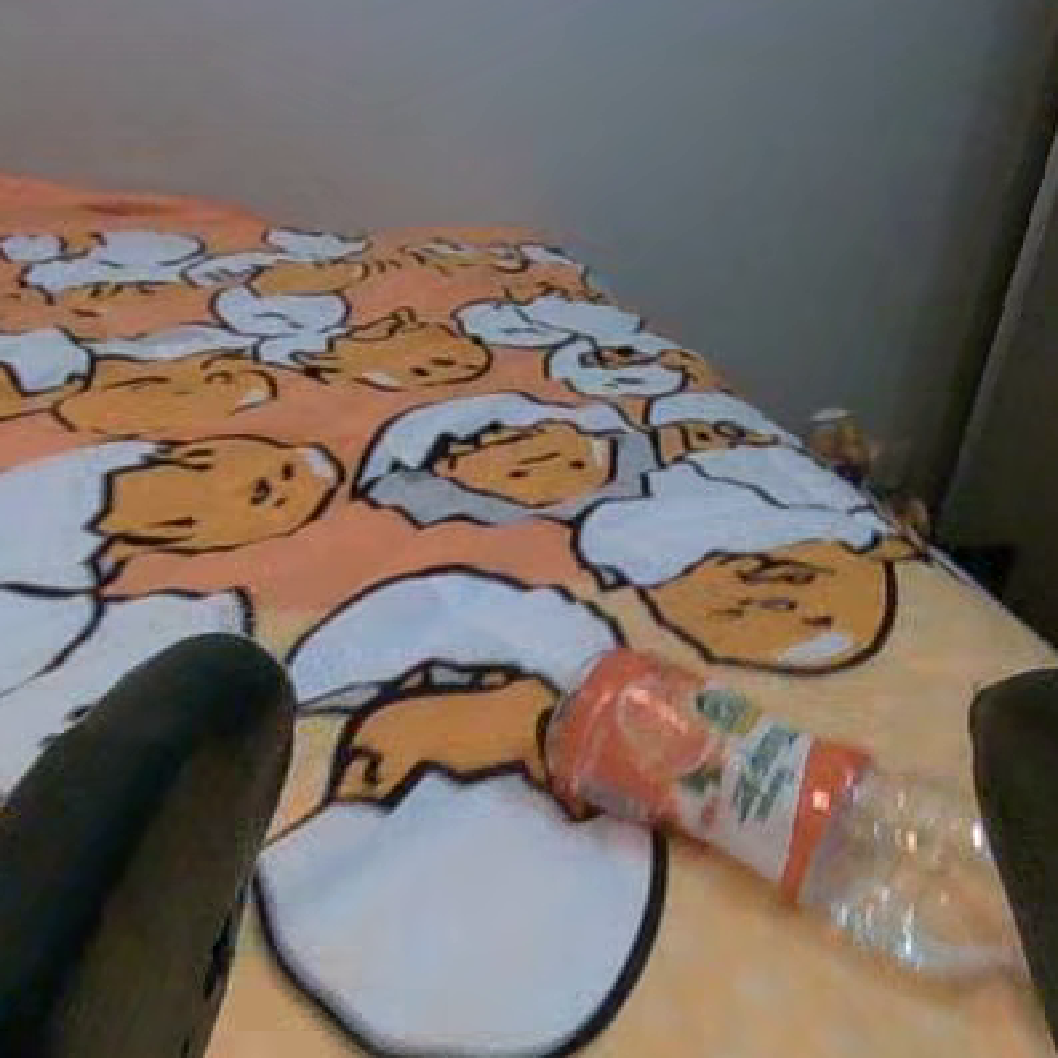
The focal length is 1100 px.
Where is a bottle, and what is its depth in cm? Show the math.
Pixel: (867, 846)
Opposite edges: (769, 879), (833, 744)
Size in the image = sqrt((833 - 769)**2 + (879 - 744)**2) = 149 px
Physical size ~ 4.4 cm
Depth = focal length * physical size / size in the image = 1100 * 4.4 / 149 = 32.5 cm
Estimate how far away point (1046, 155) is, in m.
1.250
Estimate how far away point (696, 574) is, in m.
0.503
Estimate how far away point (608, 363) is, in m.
0.787
